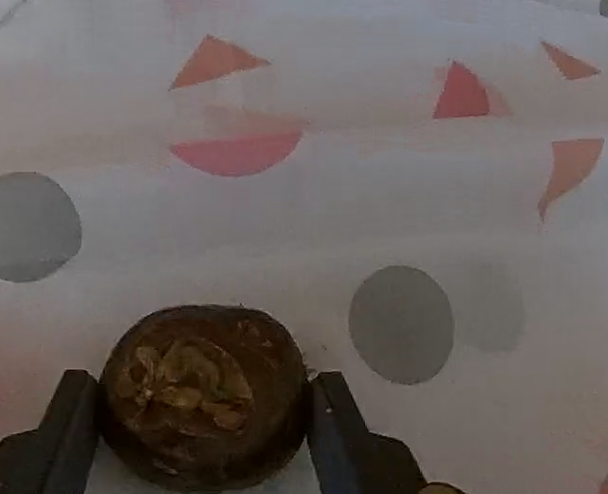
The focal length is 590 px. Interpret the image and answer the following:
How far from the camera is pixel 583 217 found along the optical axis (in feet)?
0.614

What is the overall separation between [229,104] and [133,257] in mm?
65

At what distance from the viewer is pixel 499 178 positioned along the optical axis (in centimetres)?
16.6

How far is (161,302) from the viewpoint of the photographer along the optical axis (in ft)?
0.448

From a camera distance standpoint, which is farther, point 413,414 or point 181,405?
point 413,414

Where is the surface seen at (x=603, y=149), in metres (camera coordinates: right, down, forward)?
(0.103, -0.031, 0.176)

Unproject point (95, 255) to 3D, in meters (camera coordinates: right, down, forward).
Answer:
(-0.050, 0.002, 0.133)

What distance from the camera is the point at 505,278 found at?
16.8 cm

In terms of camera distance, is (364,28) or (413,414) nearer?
(413,414)

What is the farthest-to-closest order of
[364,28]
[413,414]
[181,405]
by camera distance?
[364,28] > [413,414] > [181,405]

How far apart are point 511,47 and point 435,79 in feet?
0.176

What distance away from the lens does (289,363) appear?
0.119 m

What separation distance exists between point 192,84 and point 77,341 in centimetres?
9.2

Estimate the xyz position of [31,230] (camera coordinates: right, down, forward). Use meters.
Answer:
(-0.064, -0.004, 0.127)

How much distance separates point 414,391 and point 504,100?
0.126 m

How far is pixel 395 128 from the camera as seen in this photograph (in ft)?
0.504

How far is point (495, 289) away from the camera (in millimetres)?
166

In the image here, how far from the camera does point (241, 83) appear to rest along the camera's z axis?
0.600 ft

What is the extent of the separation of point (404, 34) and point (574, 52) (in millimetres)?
94

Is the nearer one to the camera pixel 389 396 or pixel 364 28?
pixel 389 396

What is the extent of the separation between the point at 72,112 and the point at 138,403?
3.77 inches

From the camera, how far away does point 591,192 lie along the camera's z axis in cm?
18.4

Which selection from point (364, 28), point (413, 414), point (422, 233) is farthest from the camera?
point (364, 28)
